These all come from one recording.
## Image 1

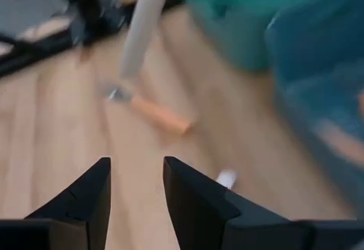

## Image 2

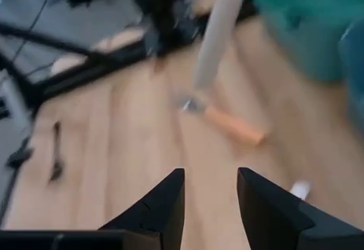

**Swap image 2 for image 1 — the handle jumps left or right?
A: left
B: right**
A

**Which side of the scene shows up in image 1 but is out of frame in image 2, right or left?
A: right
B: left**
A

